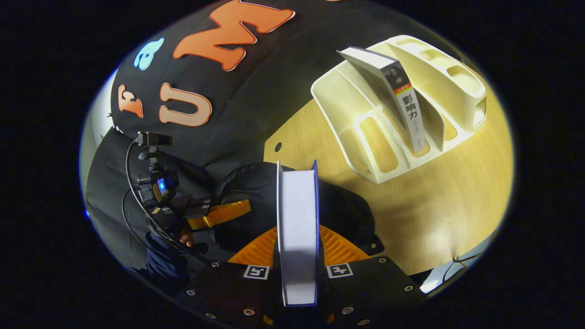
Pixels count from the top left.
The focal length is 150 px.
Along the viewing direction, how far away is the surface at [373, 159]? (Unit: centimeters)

Approximately 32.7cm

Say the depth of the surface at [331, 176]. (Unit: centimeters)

Approximately 41.5cm

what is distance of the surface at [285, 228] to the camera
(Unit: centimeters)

Approximately 11.6cm

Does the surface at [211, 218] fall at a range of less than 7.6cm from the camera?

No

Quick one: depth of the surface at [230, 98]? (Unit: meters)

Approximately 0.524m

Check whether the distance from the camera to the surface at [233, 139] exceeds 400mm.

Yes

